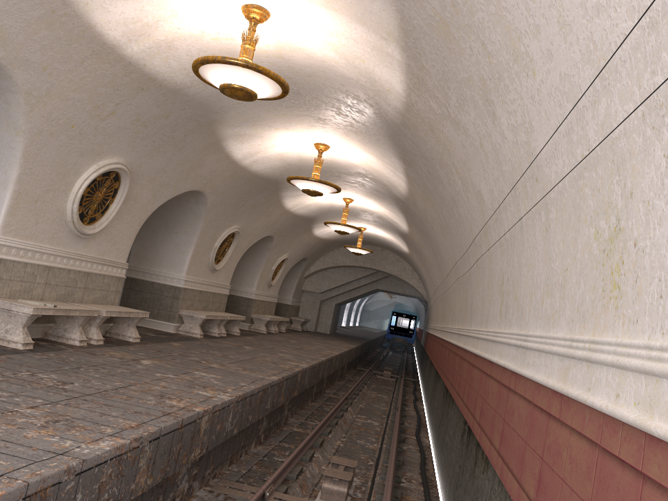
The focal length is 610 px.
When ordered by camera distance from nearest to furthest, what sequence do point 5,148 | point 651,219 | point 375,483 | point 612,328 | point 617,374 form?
1. point 651,219
2. point 617,374
3. point 612,328
4. point 5,148
5. point 375,483

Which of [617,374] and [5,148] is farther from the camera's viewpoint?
[5,148]

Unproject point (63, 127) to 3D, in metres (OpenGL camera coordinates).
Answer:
(-3.23, 1.47, -7.36)

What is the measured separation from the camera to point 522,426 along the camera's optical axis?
3475 millimetres

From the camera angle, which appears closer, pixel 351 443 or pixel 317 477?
pixel 317 477

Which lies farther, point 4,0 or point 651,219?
point 4,0

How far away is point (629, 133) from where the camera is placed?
2105 mm

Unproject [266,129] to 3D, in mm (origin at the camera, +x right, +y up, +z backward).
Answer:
(-1140, 2033, -10295)

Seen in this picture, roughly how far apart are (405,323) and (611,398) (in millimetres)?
44918

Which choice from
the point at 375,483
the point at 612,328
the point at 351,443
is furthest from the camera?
the point at 351,443

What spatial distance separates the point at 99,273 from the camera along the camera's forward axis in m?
9.54

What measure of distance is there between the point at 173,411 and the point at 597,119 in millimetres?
4273

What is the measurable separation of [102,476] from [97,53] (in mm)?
4694

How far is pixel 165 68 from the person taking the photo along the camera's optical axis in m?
7.53

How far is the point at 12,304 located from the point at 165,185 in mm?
3856

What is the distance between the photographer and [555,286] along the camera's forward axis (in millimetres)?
3155

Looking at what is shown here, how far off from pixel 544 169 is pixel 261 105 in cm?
650

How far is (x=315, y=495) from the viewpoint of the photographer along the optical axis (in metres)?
7.53

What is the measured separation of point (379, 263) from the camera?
2517 centimetres

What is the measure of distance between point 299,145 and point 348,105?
116 inches

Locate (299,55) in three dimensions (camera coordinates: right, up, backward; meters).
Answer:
(-0.41, 2.31, -7.27)

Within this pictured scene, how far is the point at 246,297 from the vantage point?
1897 cm

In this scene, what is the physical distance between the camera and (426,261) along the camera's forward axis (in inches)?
675
